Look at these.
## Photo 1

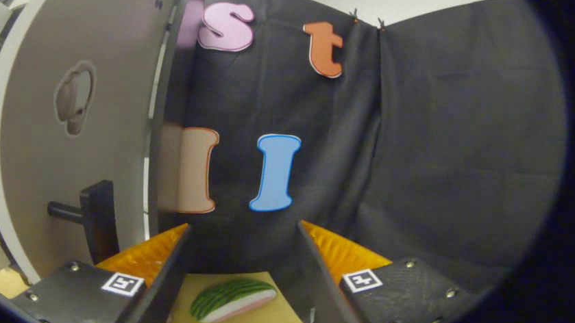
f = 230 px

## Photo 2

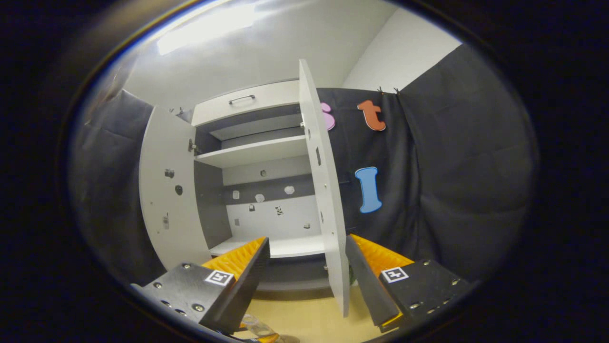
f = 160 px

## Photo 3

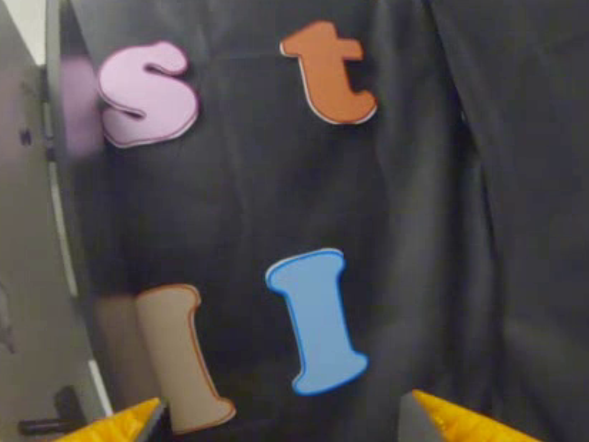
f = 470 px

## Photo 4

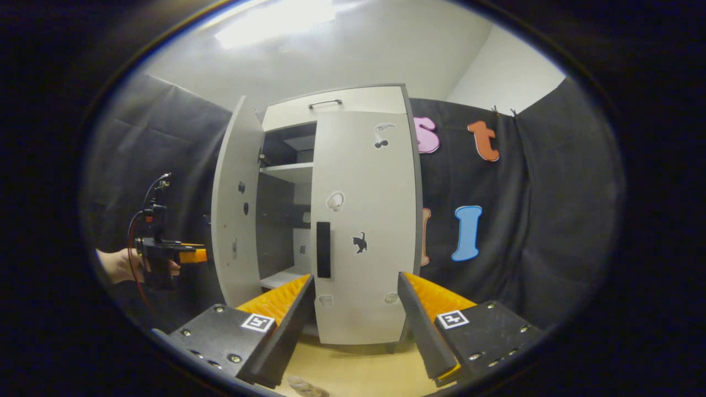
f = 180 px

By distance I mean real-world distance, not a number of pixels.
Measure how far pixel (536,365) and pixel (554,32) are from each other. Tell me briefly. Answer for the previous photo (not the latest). About 79.2 centimeters apart.
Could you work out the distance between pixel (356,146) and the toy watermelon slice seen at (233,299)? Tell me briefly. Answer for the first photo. Around 75.1 centimeters, point to point.
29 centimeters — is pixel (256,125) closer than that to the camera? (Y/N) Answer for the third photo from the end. N
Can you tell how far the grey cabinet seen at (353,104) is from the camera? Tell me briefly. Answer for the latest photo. Maybe 48.1 centimeters.
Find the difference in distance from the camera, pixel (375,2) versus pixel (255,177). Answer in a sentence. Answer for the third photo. Pixel (375,2) is 18.3 centimeters farther back.
